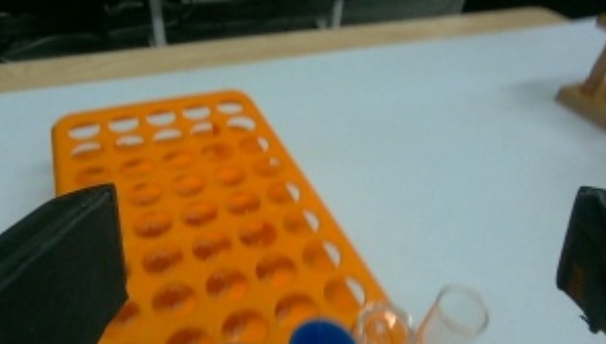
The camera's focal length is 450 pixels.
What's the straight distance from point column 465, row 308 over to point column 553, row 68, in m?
0.469 m
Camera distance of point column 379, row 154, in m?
0.350 m
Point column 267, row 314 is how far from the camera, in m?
0.179 m
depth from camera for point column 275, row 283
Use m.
0.193 m
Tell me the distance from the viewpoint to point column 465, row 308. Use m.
0.129 m
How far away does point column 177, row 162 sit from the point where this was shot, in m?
0.247 m
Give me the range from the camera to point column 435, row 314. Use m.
0.125 m
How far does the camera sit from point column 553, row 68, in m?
0.504 m
